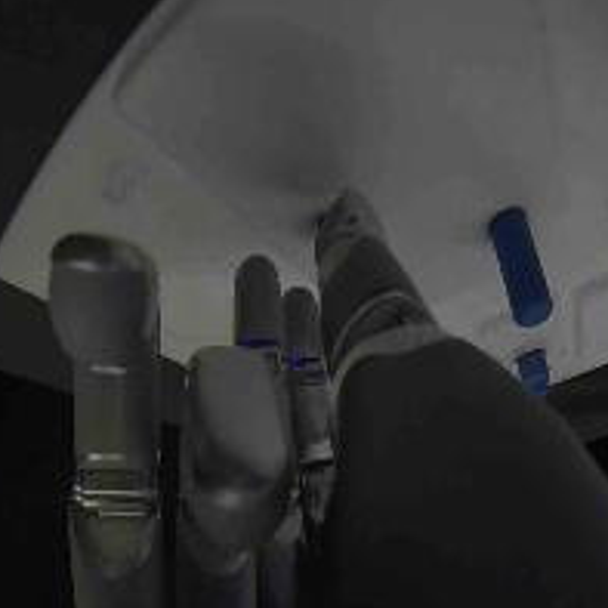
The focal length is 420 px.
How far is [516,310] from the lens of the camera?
137mm

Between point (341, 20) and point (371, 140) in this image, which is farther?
point (371, 140)

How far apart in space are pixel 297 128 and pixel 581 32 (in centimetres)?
9.1

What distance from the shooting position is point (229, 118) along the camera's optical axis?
114 mm

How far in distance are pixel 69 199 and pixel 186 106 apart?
6.5 centimetres

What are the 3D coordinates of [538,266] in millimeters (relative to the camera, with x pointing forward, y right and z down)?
(138, 85, -13)

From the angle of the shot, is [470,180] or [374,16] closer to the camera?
[374,16]

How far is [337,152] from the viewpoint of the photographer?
12.6cm

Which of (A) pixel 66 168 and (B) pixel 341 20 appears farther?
(A) pixel 66 168

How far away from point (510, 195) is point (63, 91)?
0.156 m

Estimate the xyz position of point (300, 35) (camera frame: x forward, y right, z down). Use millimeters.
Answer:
(97, -2, -53)

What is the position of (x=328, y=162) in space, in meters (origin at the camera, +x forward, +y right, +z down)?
(0.129, 0.007, -0.035)

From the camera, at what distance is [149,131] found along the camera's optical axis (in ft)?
0.369

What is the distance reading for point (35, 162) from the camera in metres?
0.135

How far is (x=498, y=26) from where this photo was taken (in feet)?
0.312

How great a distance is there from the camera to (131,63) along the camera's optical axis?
0.358 feet

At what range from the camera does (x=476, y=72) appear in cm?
10.6

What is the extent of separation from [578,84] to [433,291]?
101 millimetres

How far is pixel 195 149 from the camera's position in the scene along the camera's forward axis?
0.120 m

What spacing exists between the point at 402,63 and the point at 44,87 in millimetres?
108

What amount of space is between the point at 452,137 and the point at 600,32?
5.8 cm
